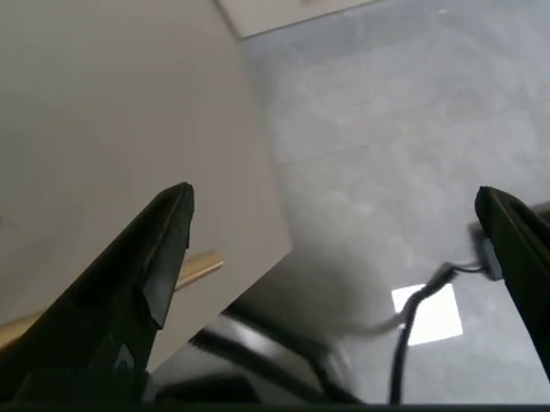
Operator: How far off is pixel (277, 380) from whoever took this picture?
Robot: Roughly 51.5 cm.
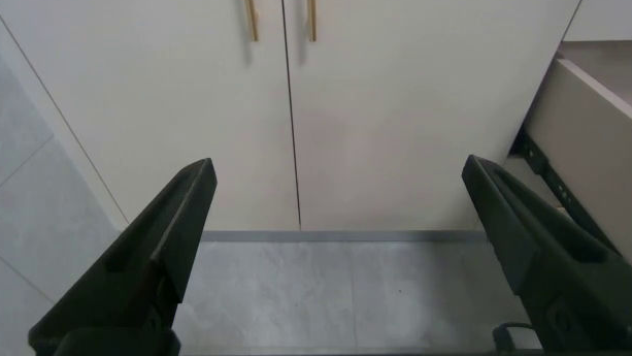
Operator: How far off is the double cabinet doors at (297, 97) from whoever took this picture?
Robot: Roughly 54.7 cm.
